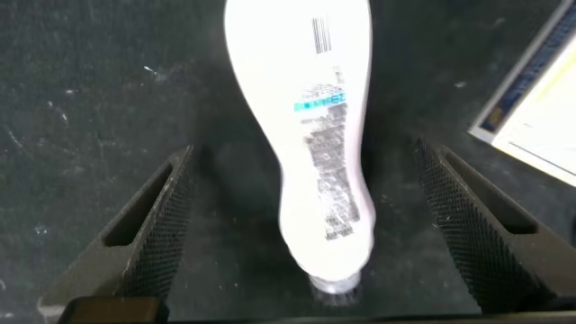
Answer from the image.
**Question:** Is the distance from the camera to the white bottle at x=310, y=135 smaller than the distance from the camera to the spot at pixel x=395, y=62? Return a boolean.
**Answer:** True

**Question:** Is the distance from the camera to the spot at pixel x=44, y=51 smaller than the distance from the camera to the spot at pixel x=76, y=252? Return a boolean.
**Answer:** True

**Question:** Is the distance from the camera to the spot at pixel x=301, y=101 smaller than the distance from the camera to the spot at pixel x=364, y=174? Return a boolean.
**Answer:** True

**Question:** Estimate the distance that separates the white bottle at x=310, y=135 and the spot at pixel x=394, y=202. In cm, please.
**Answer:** Approx. 7.9 cm

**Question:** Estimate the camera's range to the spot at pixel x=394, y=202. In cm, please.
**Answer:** Approx. 15.5 cm

